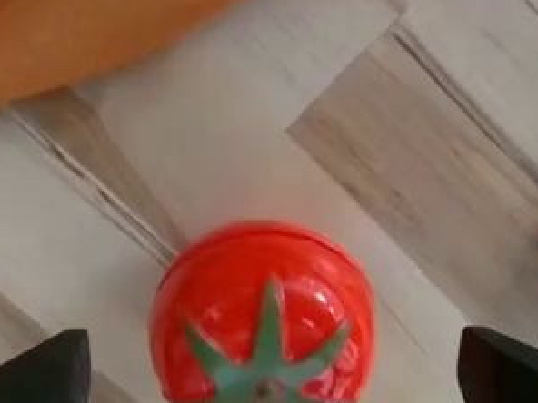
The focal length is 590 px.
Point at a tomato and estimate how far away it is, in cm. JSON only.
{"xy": [260, 322], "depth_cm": 12.1}
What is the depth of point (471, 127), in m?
0.158
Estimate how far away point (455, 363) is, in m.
0.182
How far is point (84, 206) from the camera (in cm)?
16.0
